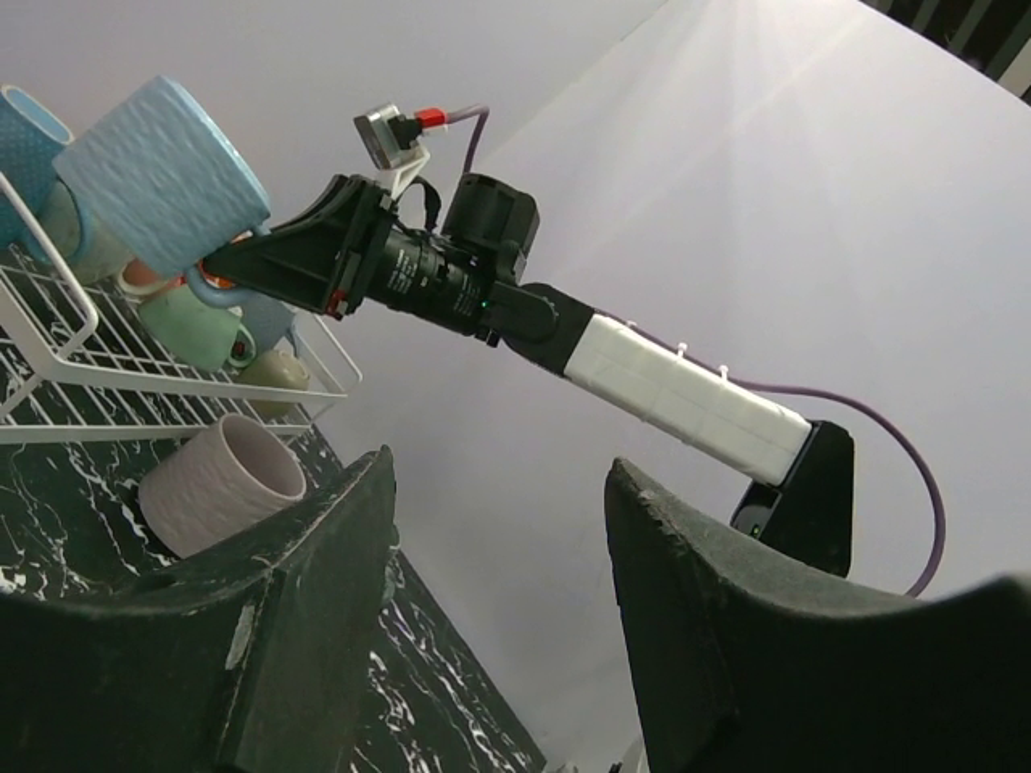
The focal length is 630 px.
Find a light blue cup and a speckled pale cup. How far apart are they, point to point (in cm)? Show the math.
Light blue cup: at (155, 169), depth ≈ 36.1 cm
Speckled pale cup: at (234, 475), depth ≈ 46.1 cm
Offset across the image ≈ 19.0 cm
Depth offset = 46.1 - 36.1 = 10.0 cm
Straight-line distance = sqrt(offset across the image^2 + depth offset^2) = sqrt(19.0^2 + 10.0^2) = 21.5 cm
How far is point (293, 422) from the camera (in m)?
0.74
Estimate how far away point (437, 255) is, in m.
0.48
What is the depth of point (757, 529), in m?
0.45
